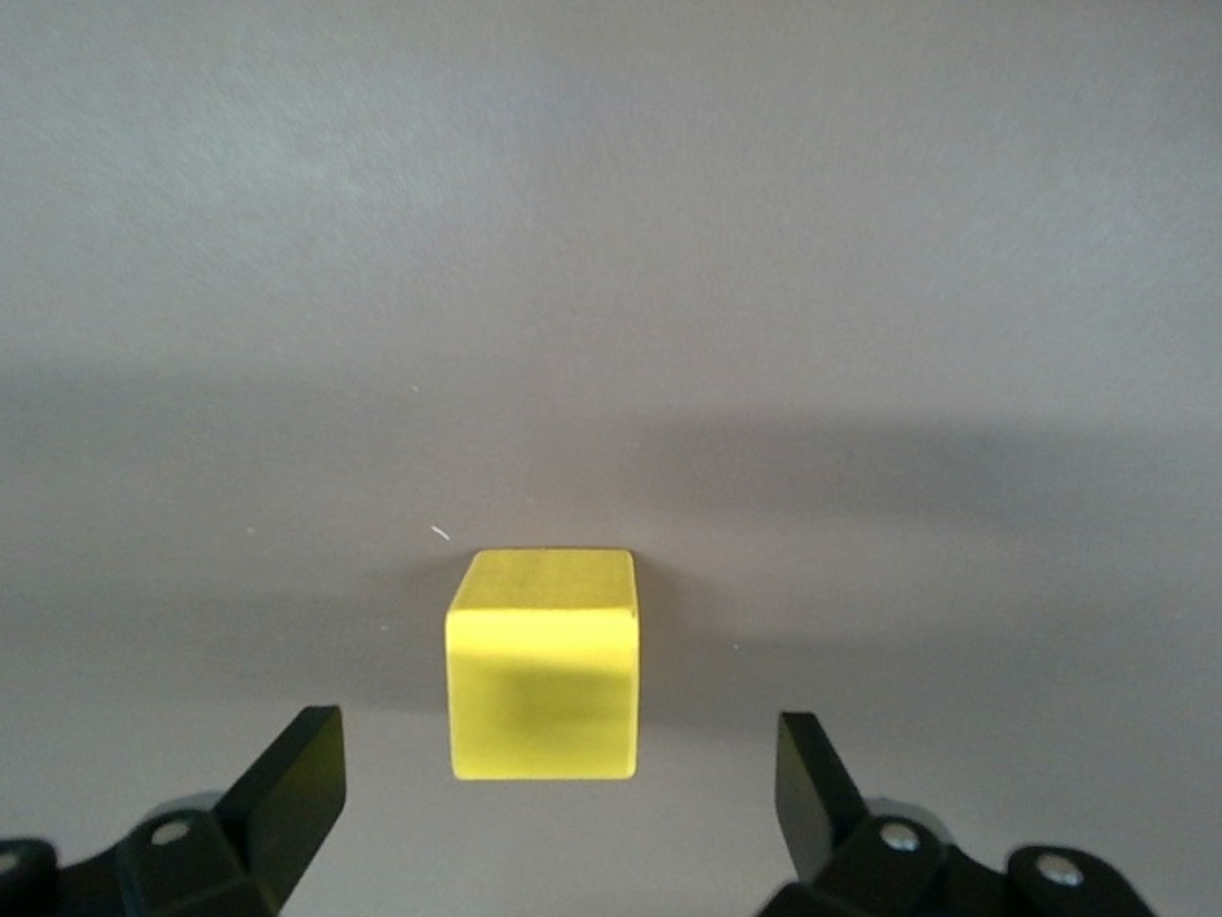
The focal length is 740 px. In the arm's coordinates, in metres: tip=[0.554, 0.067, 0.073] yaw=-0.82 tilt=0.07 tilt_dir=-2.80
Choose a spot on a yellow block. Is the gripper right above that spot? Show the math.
Yellow block: at (541, 621)
Where the gripper would land: (576, 674)
Offset right in the image ~ -0.010 m
Offset up in the image ~ 0.013 m
Image right, in the arm's axes = (cos(yaw), sin(yaw)) = (cos(-0.82), sin(-0.82)) = (0.682, -0.731)
Image up, in the arm's axes = (-sin(yaw), cos(yaw)) = (0.731, 0.682)
Move = offset right * image right + offset up * image up = -0.010 * (0.682, -0.731) + 0.013 * (0.731, 0.682) = (0.003, 0.016) m
New position = tip + move = (0.554, 0.067) + (0.003, 0.016) = (0.557, 0.083) m
Length of the move = sqrt(0.003**2 + 0.016**2) = 0.016 m
Lined up (within 0.02 m)? 0.016 < 0.02, so yes
